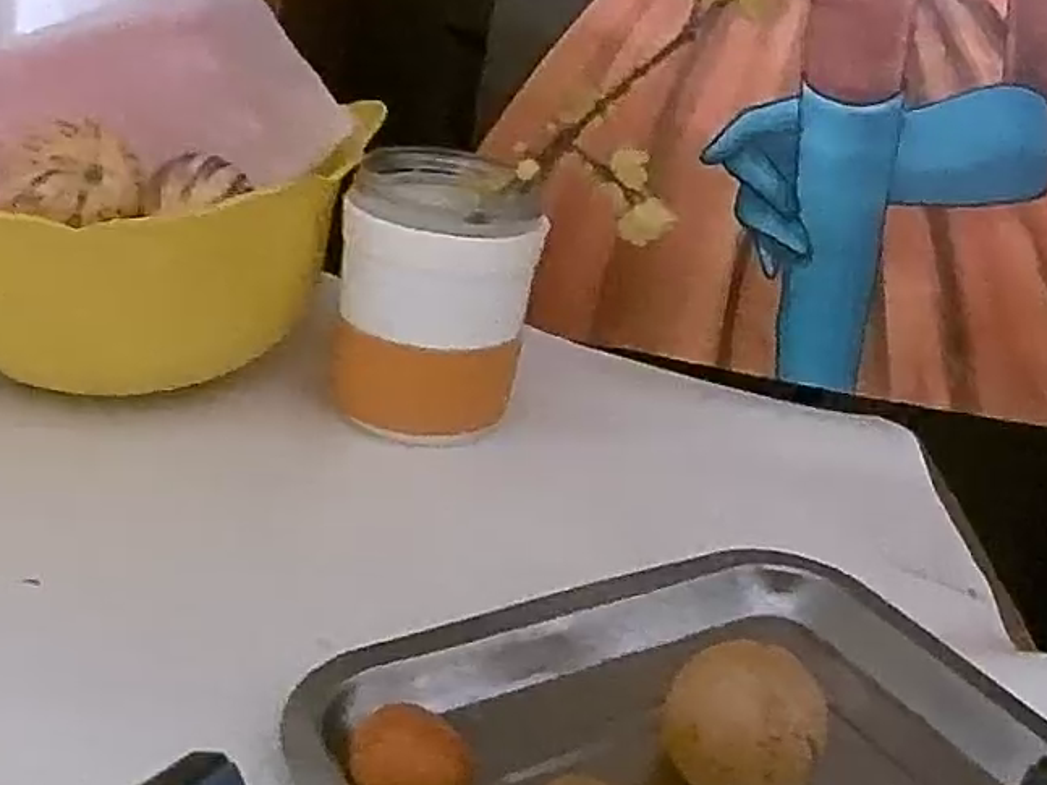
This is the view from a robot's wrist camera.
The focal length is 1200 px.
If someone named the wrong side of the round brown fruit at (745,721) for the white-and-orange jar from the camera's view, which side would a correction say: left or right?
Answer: Left.
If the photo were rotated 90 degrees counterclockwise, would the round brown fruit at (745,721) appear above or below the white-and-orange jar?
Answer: Above.
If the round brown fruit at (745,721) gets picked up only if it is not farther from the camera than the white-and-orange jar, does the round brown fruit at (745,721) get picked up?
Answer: Yes.
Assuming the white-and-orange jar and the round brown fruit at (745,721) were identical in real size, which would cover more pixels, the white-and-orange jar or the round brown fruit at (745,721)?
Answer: The round brown fruit.
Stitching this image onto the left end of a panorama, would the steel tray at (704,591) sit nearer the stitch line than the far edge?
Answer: Yes.
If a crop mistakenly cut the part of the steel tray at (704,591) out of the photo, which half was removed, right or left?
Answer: Right.
